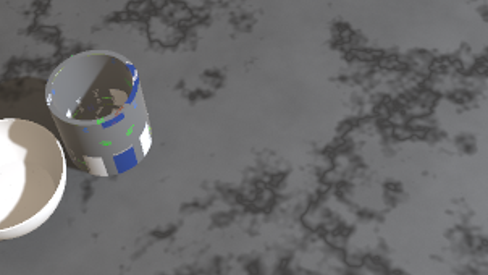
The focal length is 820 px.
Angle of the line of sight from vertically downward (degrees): 35
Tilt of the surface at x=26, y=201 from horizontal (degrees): 0
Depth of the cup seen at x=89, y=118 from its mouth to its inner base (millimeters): 61
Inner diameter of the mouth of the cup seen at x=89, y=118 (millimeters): 58
